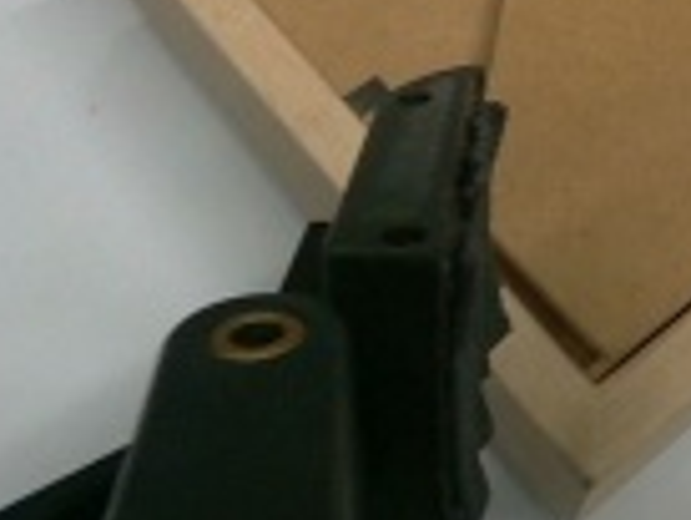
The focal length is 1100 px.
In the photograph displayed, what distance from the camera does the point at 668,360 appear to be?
0.138 meters

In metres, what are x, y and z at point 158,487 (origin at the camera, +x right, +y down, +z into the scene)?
(-0.010, 0.012, 0.063)

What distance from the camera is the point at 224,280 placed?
181 millimetres

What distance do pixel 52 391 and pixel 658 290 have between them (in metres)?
0.091

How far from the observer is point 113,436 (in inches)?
6.74

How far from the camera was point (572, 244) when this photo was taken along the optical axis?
14.6cm

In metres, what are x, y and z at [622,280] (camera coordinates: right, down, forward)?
(0.037, 0.003, 0.143)

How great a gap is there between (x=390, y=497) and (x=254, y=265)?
102mm

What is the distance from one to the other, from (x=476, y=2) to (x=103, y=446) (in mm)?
86

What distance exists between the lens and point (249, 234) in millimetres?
184

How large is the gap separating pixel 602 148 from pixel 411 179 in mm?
75

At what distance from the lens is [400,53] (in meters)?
0.165

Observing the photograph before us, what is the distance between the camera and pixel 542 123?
155 millimetres

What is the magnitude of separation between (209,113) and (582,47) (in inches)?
2.70

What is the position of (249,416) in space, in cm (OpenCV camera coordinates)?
(-0.5, 0.9, 6.7)

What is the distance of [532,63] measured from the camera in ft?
0.523

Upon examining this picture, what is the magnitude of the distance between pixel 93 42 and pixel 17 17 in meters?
0.015

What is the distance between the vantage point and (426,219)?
79mm
